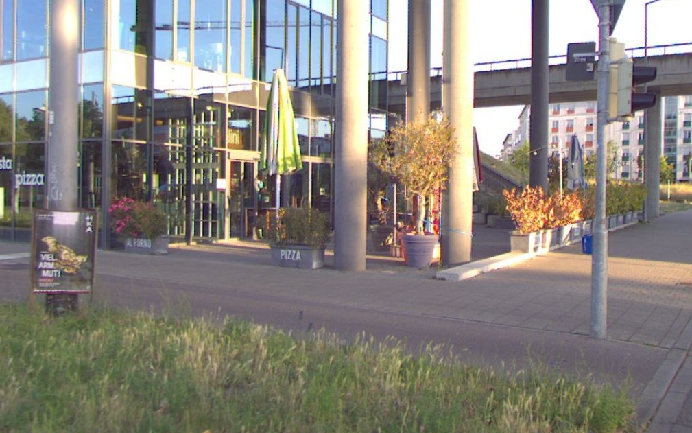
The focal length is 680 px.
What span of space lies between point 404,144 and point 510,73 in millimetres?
21224

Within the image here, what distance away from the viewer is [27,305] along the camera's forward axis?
736 cm

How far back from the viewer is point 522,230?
14.3 metres

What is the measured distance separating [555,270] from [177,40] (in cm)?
1099

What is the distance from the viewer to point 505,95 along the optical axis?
33.2 m

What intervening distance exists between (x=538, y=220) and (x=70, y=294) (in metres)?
10.3

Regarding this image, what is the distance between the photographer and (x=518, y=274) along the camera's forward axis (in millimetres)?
11393

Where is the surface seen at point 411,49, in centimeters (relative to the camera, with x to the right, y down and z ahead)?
(167, -412, 1734)

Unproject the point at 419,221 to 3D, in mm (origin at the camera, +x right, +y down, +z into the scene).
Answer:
(1399, 95, 13010)

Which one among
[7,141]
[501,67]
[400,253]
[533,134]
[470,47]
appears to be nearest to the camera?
[470,47]

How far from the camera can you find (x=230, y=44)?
18.9m

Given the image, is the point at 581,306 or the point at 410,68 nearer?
the point at 581,306

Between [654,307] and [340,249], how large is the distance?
5.47 meters

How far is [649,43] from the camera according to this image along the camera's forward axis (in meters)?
29.2

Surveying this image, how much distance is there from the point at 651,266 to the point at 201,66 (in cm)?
1193

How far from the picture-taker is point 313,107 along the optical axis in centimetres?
2242

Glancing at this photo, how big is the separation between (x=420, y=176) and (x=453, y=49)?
2.42m

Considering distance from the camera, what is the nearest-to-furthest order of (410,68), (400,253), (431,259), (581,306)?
(581,306), (431,259), (400,253), (410,68)

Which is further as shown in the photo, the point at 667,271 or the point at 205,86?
the point at 205,86

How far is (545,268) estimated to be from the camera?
12.1 metres

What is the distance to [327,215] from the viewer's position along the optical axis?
42.0ft

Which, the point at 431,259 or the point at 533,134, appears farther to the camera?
the point at 533,134

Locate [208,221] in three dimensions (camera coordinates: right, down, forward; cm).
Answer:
(-591, 18, 2924)
